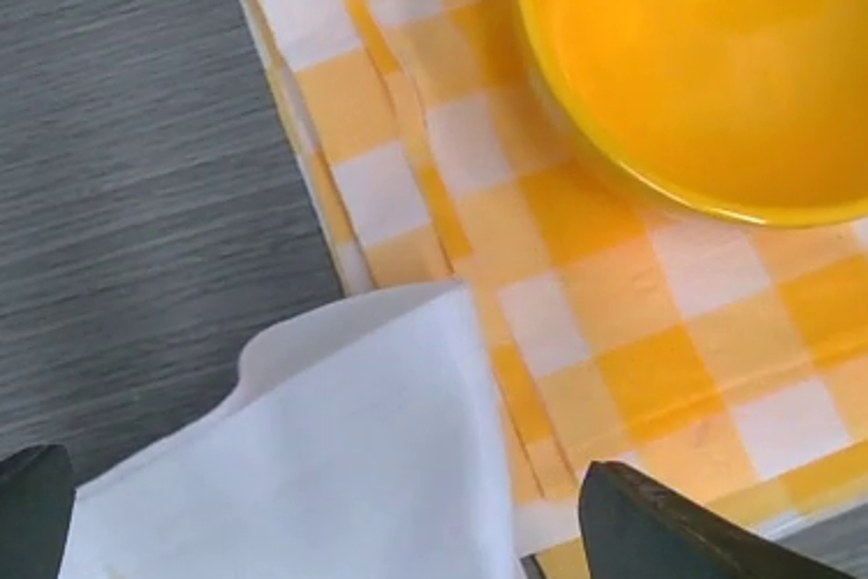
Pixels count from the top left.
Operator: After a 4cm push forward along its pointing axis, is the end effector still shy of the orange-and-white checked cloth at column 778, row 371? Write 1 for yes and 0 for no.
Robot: 1
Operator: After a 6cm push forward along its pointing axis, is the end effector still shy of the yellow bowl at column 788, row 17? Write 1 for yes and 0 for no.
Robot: 1
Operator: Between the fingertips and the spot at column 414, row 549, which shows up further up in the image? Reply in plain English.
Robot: In the image, the fingertips appear further up.
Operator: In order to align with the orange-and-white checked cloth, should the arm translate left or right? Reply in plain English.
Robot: Right.
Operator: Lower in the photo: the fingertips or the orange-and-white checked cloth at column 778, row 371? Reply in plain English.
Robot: The fingertips are lower in the photo.
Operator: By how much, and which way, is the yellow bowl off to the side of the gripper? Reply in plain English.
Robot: Looks like 11.5cm to the right.
